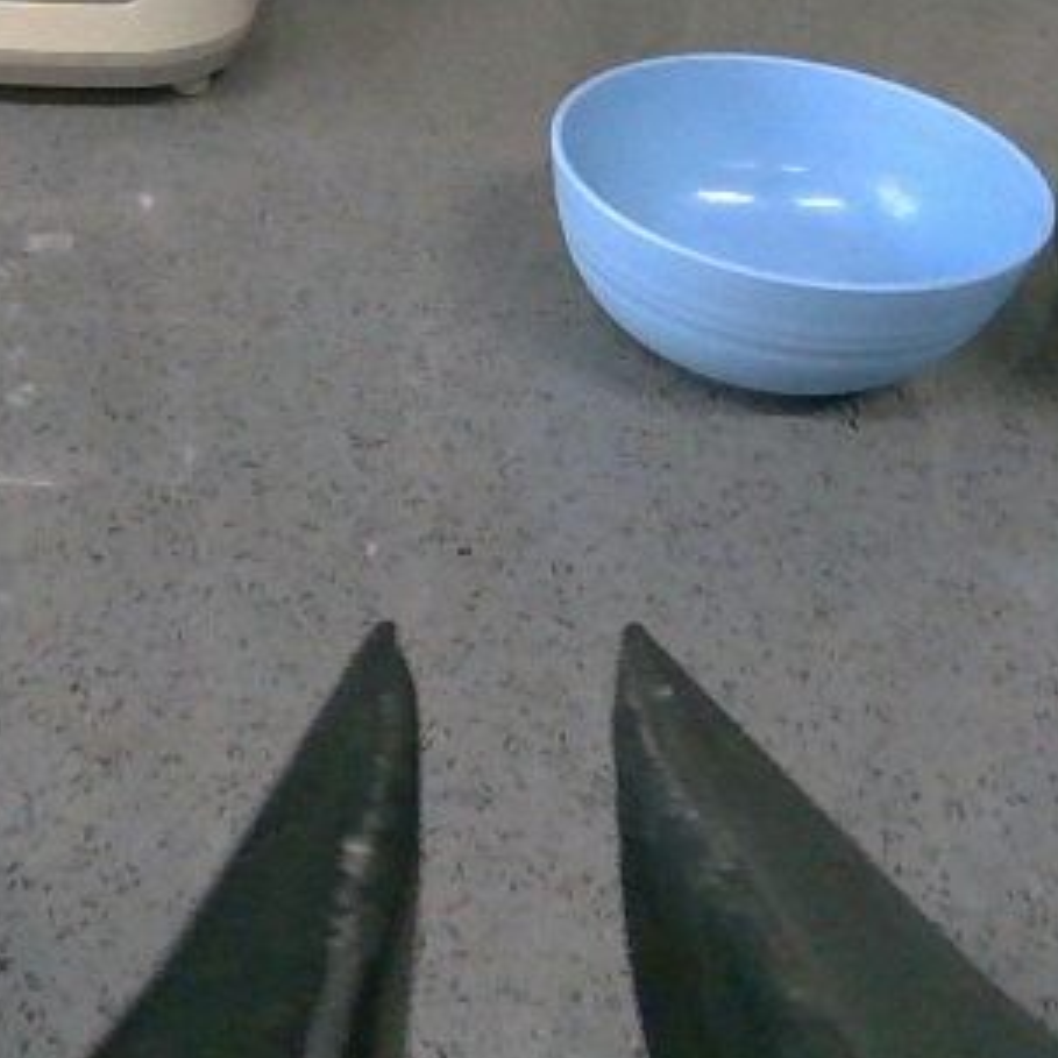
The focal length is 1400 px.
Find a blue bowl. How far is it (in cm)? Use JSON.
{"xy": [801, 228], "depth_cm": 42.0}
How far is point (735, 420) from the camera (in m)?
0.371
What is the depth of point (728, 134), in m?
0.429
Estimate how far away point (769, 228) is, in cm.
42.1
